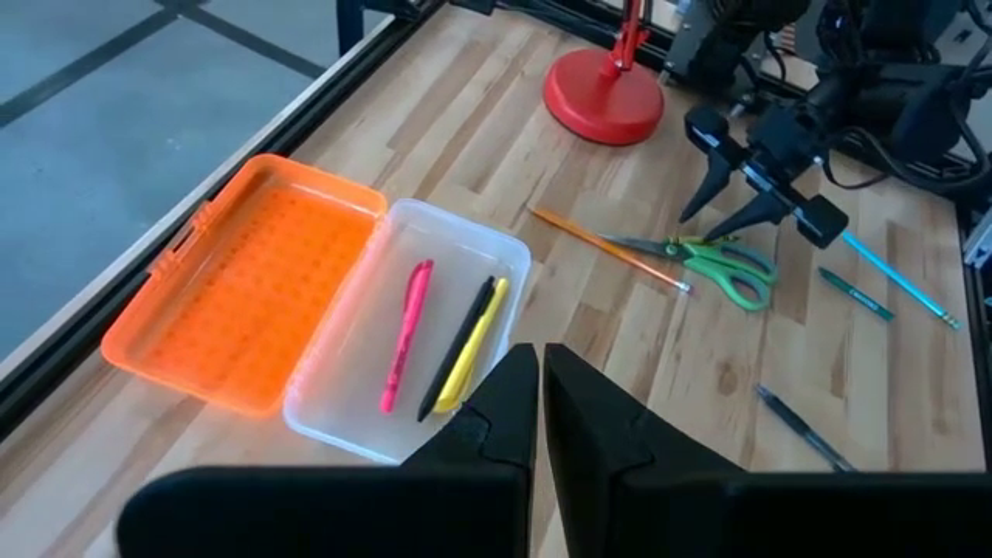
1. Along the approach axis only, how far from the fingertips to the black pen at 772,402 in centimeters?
29.8 centimeters.
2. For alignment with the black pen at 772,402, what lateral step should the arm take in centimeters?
Right 24.0 centimeters.
